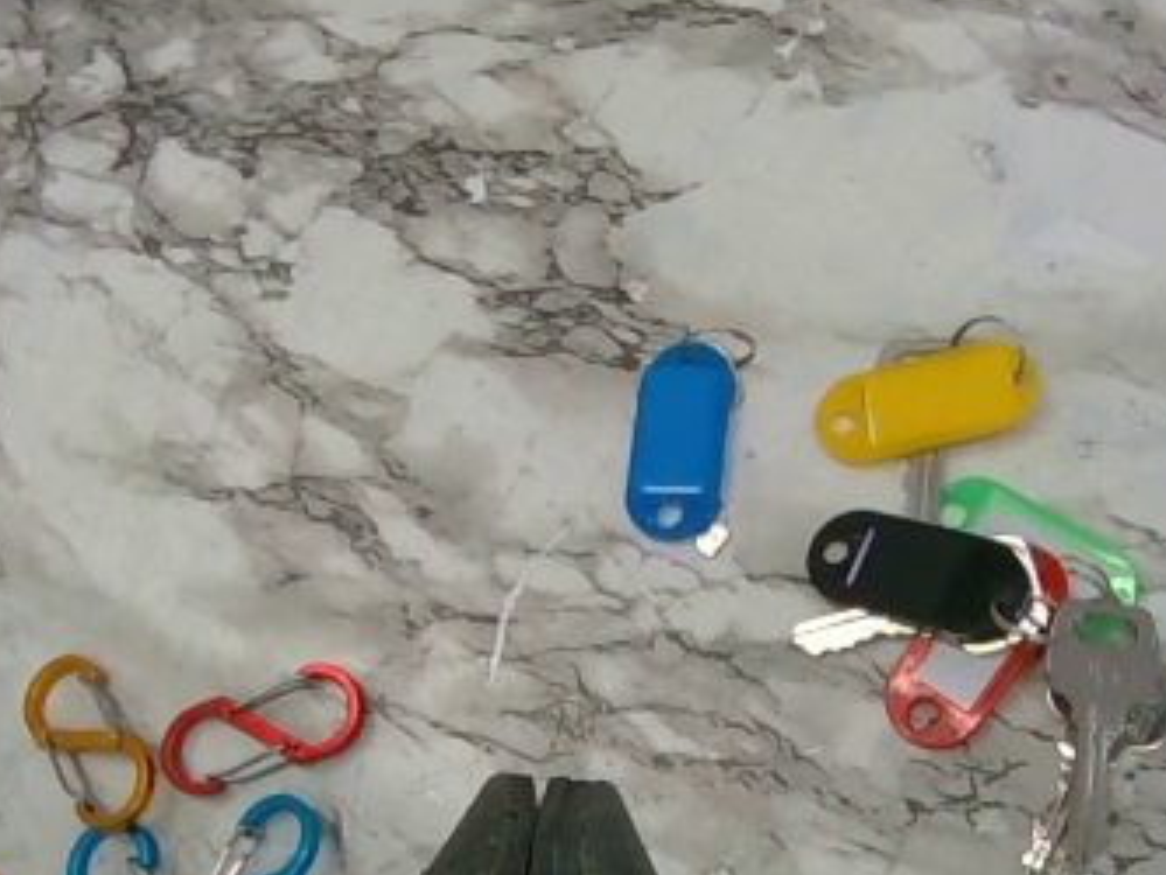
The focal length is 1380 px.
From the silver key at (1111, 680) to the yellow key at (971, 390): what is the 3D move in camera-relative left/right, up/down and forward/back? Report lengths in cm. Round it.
left 2, up 6, forward 3
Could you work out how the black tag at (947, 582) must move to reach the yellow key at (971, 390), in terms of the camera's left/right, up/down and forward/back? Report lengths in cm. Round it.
right 1, up 4, forward 1
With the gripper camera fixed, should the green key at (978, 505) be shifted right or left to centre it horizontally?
left
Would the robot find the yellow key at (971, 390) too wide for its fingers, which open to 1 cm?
Yep
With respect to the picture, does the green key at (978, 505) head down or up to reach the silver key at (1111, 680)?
down
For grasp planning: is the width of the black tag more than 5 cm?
Nope
